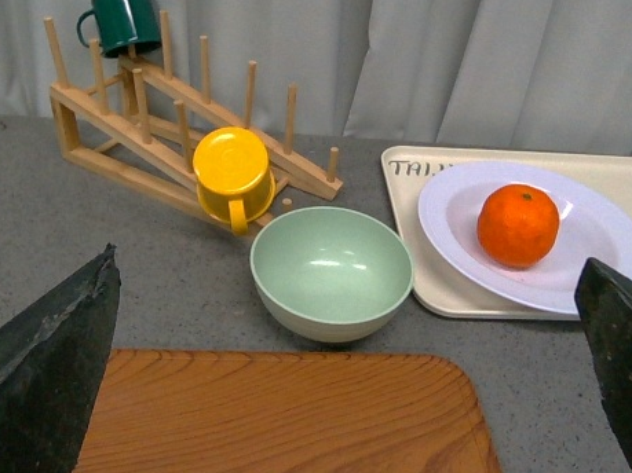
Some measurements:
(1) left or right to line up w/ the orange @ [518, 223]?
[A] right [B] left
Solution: A
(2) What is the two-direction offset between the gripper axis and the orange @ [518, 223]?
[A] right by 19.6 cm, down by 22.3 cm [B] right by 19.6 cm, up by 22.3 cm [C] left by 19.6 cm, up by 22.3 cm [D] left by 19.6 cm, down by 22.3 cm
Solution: A
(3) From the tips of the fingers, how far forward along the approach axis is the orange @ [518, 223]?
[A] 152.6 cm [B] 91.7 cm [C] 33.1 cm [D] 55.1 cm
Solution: C
